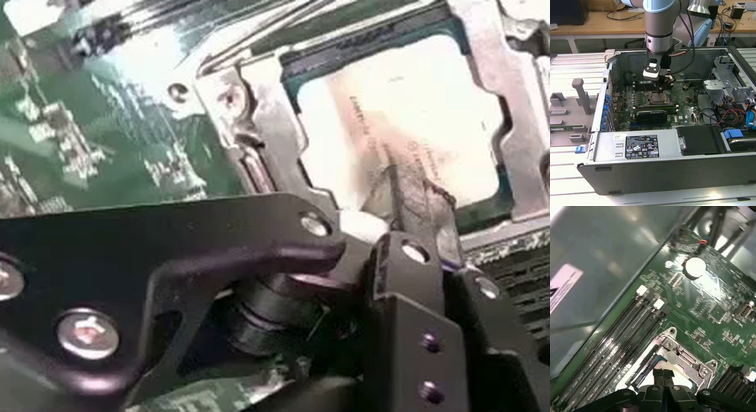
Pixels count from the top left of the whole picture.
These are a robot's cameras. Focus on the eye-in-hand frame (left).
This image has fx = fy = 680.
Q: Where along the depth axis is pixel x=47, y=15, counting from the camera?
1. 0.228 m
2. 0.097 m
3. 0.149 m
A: 3. 0.149 m
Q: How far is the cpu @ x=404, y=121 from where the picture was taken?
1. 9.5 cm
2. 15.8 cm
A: 2. 15.8 cm
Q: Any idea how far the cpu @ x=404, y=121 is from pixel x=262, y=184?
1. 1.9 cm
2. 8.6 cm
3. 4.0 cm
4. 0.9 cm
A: 3. 4.0 cm
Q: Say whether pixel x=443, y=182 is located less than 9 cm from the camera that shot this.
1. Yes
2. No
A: 2. No
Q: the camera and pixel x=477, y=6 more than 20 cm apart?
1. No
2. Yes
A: 1. No
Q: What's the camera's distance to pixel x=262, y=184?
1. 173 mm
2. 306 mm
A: 1. 173 mm
